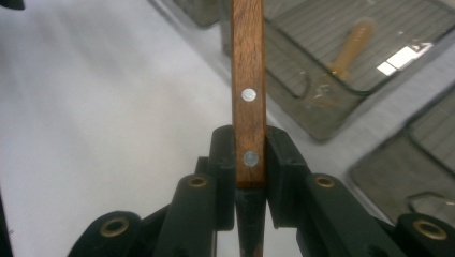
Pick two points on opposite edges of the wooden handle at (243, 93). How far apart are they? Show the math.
Real span ≈ 1.3 cm
Endpoints: (232, 94), (264, 93)
Span in pixels = √((264 − 232)² + (94 − 93)²) = 32 px
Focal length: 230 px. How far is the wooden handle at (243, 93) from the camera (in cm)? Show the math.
Distance = focal length × real span / span in pixels = 230 × 1.3 / 32 = 9.3 cm
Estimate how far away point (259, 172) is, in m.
0.089
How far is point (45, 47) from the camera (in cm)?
27.0
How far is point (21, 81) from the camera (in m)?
0.247
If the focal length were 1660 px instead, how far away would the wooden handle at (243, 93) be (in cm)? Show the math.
Distance = focal length × real span / span in pixels = 1660 × 1.3 / 32 = 67.4 cm
